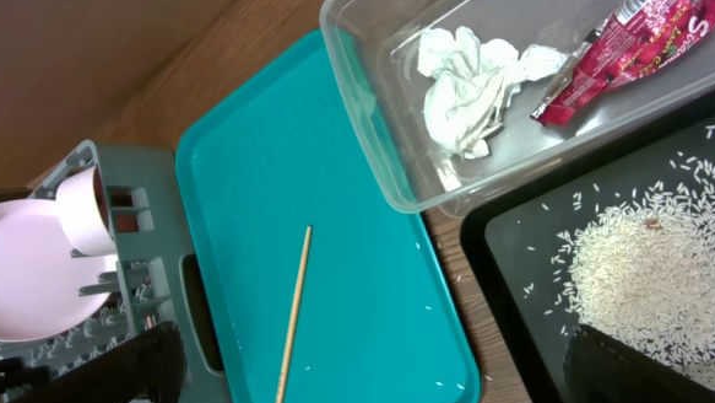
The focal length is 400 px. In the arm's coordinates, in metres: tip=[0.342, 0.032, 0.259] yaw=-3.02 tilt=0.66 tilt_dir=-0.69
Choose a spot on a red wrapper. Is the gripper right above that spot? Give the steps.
Red wrapper: pixel (669, 11)
Where the gripper would land: (524, 251)
Gap right in the image: about 0.097 m
Gap up in the image: about 0.170 m
Image right, in the arm's axes = (cos(yaw), sin(yaw)) = (cos(-3.02), sin(-3.02)) = (-0.993, -0.121)
Image up, in the arm's axes = (-sin(yaw), cos(yaw)) = (0.121, -0.993)
Move = gap right * image right + gap up * image up = 0.097 * (-0.993, -0.121) + 0.170 * (0.121, -0.993) = (-0.076, -0.181) m
Target = tip + move = (0.342, 0.032) + (-0.076, -0.181) = (0.266, -0.149) m
Distance to move = sqrt((-0.076)^2 + (-0.181)^2) = 0.196 m
Lined up (within 0.02 m)? 0.196 >= 0.02, so no
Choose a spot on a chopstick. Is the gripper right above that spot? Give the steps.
Chopstick: pixel (307, 243)
Where the gripper would land: (524, 251)
Gap right in the image: about -0.226 m
Gap up in the image: about -0.003 m
Image right, in the arm's axes = (cos(yaw), sin(yaw)) = (cos(-3.02), sin(-3.02)) = (-0.993, -0.121)
Image up, in the arm's axes = (-sin(yaw), cos(yaw)) = (0.121, -0.993)
Move = gap right * image right + gap up * image up = -0.226 * (-0.993, -0.121) + (-0.003) * (0.121, -0.993) = (0.224, 0.030) m
Target = tip + move = (0.342, 0.032) + (0.224, 0.030) = (0.566, 0.062) m
Distance to move = sqrt(0.224^2 + 0.030^2) = 0.226 m
Lined up (within 0.02 m)? 0.226 >= 0.02, so no
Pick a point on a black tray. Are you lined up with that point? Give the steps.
Black tray: pixel (626, 165)
Where the gripper would land: (524, 251)
Gap right in the image: about 0.072 m
Gap up in the image: about 0.068 m
Image right, in the arm's axes = (cos(yaw), sin(yaw)) = (cos(-3.02), sin(-3.02)) = (-0.993, -0.121)
Image up, in the arm's axes = (-sin(yaw), cos(yaw)) = (0.121, -0.993)
Move = gap right * image right + gap up * image up = 0.072 * (-0.993, -0.121) + 0.068 * (0.121, -0.993) = (-0.063, -0.076) m
Target = tip + move = (0.342, 0.032) + (-0.063, -0.076) = (0.279, -0.044) m
Distance to move = sqrt((-0.063)^2 + (-0.076)^2) = 0.099 m
Lined up (within 0.02 m)? 0.099 >= 0.02, so no
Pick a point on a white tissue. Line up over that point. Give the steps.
White tissue: pixel (478, 71)
Where the gripper would land: (524, 251)
Gap right in the image: about -0.033 m
Gap up in the image: about 0.150 m
Image right, in the arm's axes = (cos(yaw), sin(yaw)) = (cos(-3.02), sin(-3.02)) = (-0.993, -0.121)
Image up, in the arm's axes = (-sin(yaw), cos(yaw)) = (0.121, -0.993)
Move = gap right * image right + gap up * image up = -0.033 * (-0.993, -0.121) + 0.150 * (0.121, -0.993) = (0.051, -0.145) m
Target = tip + move = (0.342, 0.032) + (0.051, -0.145) = (0.393, -0.113) m
Distance to move = sqrt(0.051^2 + (-0.145)^2) = 0.154 m
Lined up before moving (within 0.02 m)? 0.154 >= 0.02, so no
